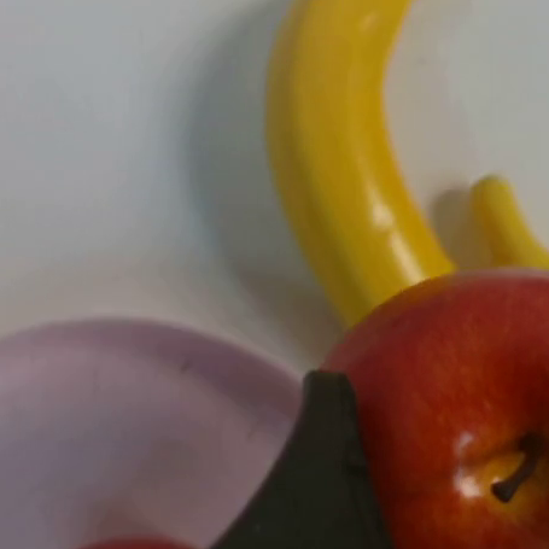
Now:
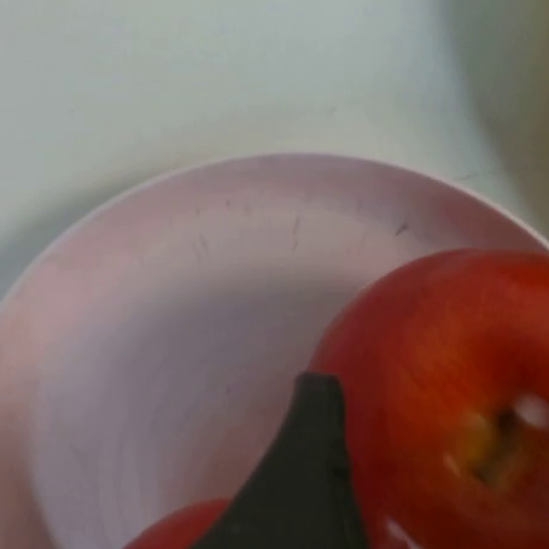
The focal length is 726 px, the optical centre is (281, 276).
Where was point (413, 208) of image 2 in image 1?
[188, 350]
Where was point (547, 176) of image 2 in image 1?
[297, 312]
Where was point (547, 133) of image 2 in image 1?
[291, 278]
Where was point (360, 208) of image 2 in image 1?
[147, 355]
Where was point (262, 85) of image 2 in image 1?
[59, 263]
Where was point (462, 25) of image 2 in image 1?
[213, 203]
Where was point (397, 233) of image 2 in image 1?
[182, 371]
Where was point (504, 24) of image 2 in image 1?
[246, 199]
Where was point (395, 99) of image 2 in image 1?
[168, 264]
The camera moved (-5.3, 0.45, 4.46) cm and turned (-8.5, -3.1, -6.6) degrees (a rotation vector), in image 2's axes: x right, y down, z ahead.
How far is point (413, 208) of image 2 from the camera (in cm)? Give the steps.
In image 1: (188, 350)
Lens distortion: small
With the camera's turn undone = (188, 350) rotated by (8.5, 3.1, 6.6) degrees = (226, 233)
Shift in x = 226 - 413 = -187 px
Pixels from centre = 226 - 281 = -55 px
Depth = (focal length * move right - pixels from centre * move ahead) / shift = (726 * (-5.3) - (-55) * 4.46) / (-187) = (-3847.8 - (-245.3)) / (-187) = -3602.5 / (-187) = 19.3 cm
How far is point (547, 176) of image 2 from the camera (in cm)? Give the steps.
In image 1: (297, 312)
Lens distortion: small
With the camera's turn undone = (297, 312) rotated by (8.5, 3.1, 6.6) degrees = (338, 208)
Shift in x = 338 - 547 = -209 px
Pixels from centre = 338 - 281 = 57 px
Depth = (focal length * move right - pixels from centre * move ahead) / shift = (726 * (-5.3) - 57 * 4.46) / (-209) = (-3847.8 - 254.22) / (-209) = -4102.02 / (-209) = 19.6 cm
